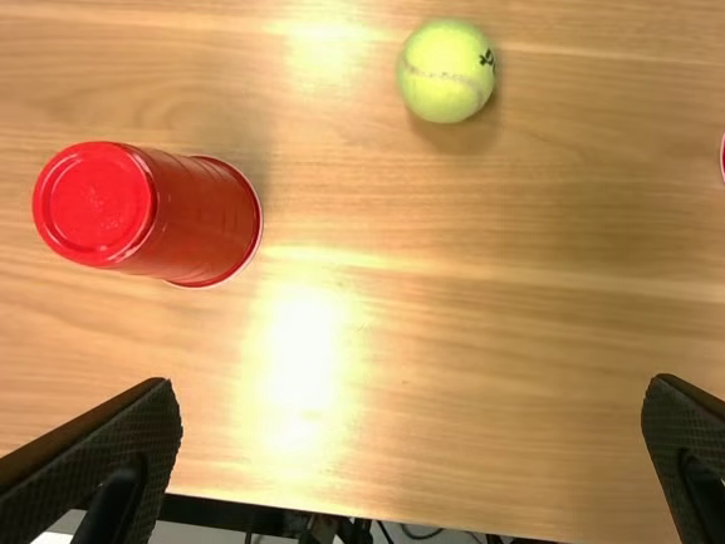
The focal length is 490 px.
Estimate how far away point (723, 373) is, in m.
0.334
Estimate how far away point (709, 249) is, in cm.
33.9
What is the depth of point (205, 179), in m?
0.293
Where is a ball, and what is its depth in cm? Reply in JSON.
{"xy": [445, 65], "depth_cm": 29.0}
